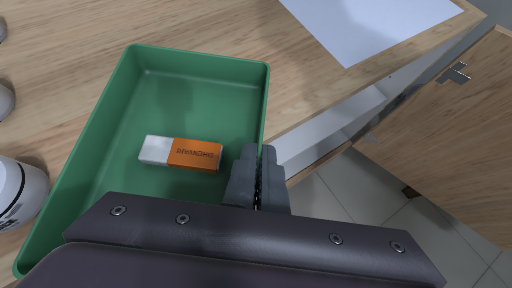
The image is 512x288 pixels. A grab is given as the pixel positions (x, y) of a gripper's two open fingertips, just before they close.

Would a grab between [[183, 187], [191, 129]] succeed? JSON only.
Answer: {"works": true}

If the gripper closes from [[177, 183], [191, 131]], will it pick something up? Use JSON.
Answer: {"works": true}

